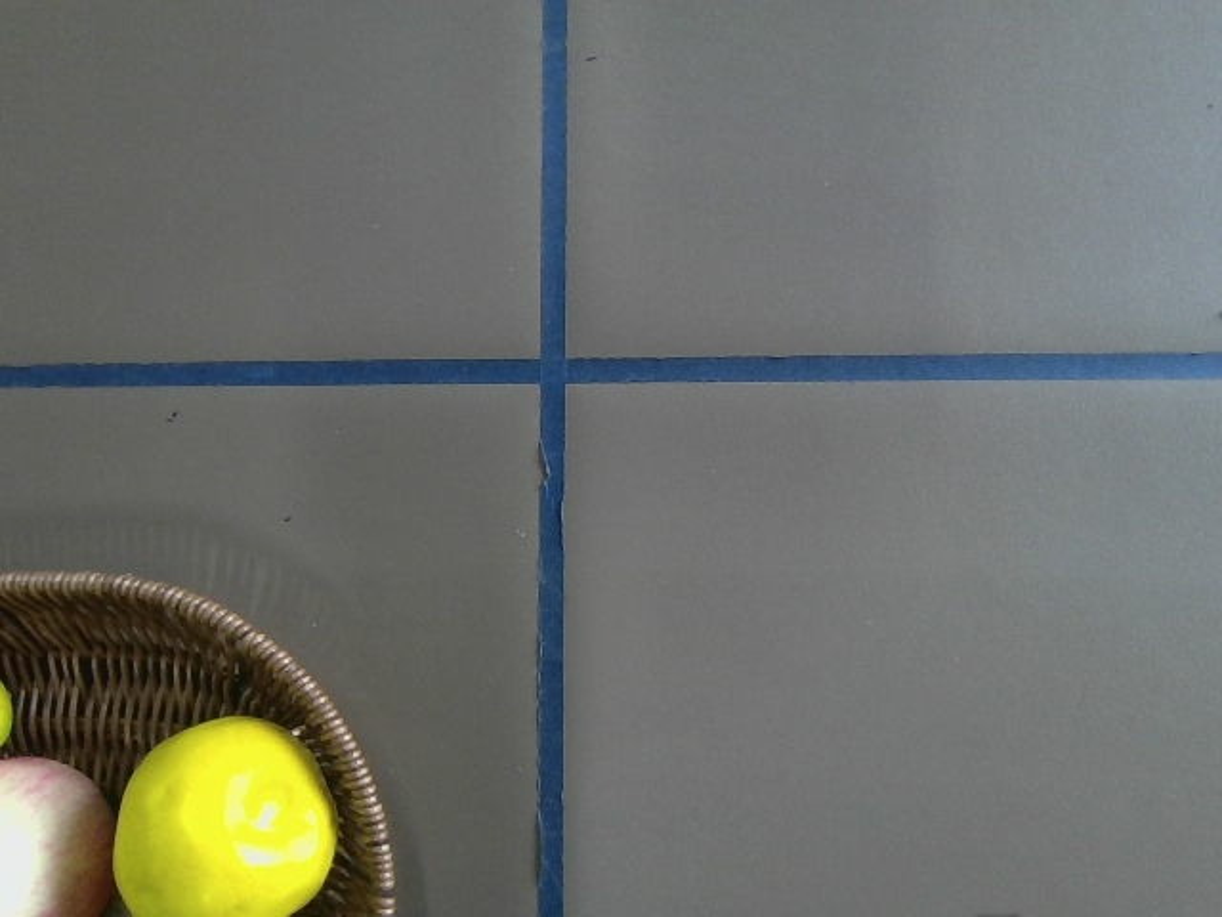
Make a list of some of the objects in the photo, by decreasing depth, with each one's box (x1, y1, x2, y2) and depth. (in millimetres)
brown wicker basket: [0, 573, 395, 917], 355 mm
yellow-green fruit: [115, 716, 336, 917], 293 mm

